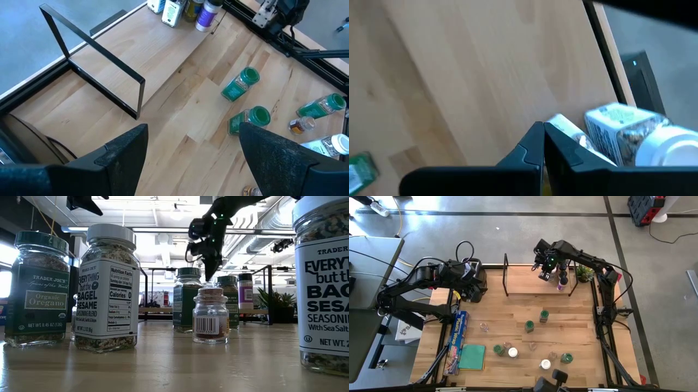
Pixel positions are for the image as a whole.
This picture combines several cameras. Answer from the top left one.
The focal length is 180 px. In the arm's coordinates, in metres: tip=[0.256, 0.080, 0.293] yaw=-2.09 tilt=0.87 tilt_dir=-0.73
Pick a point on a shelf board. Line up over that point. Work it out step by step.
Shelf board: at (158, 60)
Going straight down, the gripper lands at: (145, 175)
Offset right in the picture ≈ 0.006 m
Offset up in the picture ≈ 0.262 m
Picture right, in the arm's axes = (cos(yaw), sin(yaw)) = (cos(-2.09), sin(-2.09)) = (-0.496, -0.868)
Picture up, in the arm's axes = (-sin(yaw), cos(yaw)) = (0.868, -0.496)
Move = offset right · picture right + offset up · picture up = 0.006 · (-0.496, -0.868) + 0.262 · (0.868, -0.496) = (0.224, -0.135) m
Target = tip + move = (0.256, 0.080) + (0.224, -0.135) = (0.480, -0.055) m
Length of the move = √(0.224² + (-0.135)²) = 0.262 m
Lined up to begin with (within 0.02 m)? 0.262 ≥ 0.02, so no
